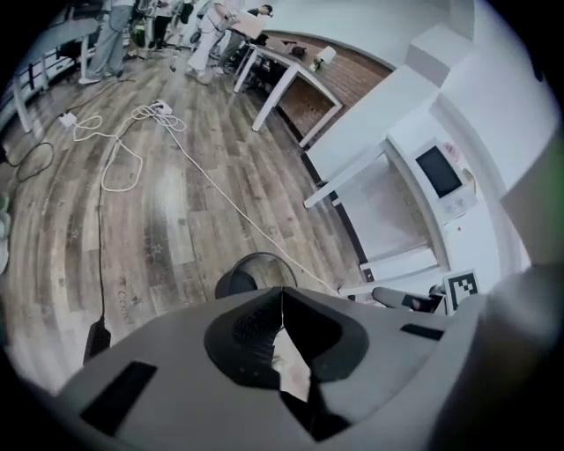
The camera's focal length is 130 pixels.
Input: Let me know the depth of the wastebasket at [251, 268].
Output: about 625 mm
Input: Let me know the depth of the surface at [365, 247].
Output: about 1233 mm
Input: Let me know the depth of the surface at [225, 137].
Output: about 901 mm
